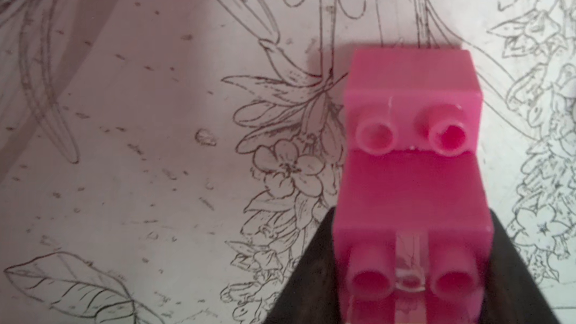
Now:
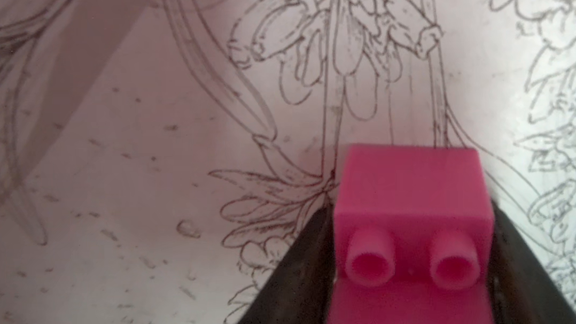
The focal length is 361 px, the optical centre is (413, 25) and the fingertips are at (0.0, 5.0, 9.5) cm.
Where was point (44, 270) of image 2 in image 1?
[76, 189]
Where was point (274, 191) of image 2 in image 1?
[280, 94]
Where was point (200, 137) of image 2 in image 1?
[212, 45]
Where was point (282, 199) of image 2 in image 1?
[288, 101]
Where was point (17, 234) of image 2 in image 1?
[52, 154]
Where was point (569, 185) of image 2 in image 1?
[539, 69]
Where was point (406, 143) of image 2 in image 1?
[394, 38]
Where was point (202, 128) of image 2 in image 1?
[214, 36]
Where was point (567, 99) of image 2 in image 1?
out of view
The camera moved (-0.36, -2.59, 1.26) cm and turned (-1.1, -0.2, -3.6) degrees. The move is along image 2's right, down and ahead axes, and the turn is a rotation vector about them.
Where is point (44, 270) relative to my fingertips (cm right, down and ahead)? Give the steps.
In image 1: (76, 189)
Lens distortion: small
With the camera's turn undone = (76, 189) rotated by (1.1, 0.2, 3.6) degrees = (72, 159)
Disparity in y = 159 - 270 = -111 px
Pixels from centre = 159 - 25 = 134 px
Depth = (focal length * move down - pixels from centre * move ahead) / disparity = (361 * (-2.59) - 134 * 1.26) / (-111) = (-934.99 - 168.84) / (-111) = -1103.83 / (-111) = 9.9 cm
Right of the camera ≈ -10.2 cm
Down from the camera ≈ 6.4 cm
Offset = (right, down, depth) - fingertips = (-10.2, 6.4, 9.9) - (0.0, 5.0, 9.5) = (-10.2, 1.4, 0.4) cm
If I closed now, would that point be between the fingertips? no
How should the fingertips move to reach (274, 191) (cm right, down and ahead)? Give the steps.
In image 1: (280, 94)
Lens distortion: small
With the camera's turn undone = (280, 94) rotated by (1.1, 0.2, 3.6) degrees = (278, 78)
Disparity in y = 78 - 191 = -113 px
Pixels from centre = 78 - 25 = 53 px
Depth = (focal length * move down - pixels from centre * move ahead) / disparity = (361 * (-2.59) - 53 * 1.26) / (-113) = (-934.99 - 66.78) / (-113) = -1001.77 / (-113) = 8.9 cm
Right of the camera ≈ -3.4 cm
Down from the camera ≈ 3.8 cm
Offset = (right, down, depth) - fingertips = (-3.4, 3.8, 8.9) - (0.0, 5.0, 9.5) = (-3.4, -1.2, -0.6) cm
If I closed now, would that point be between the fingertips? maybe
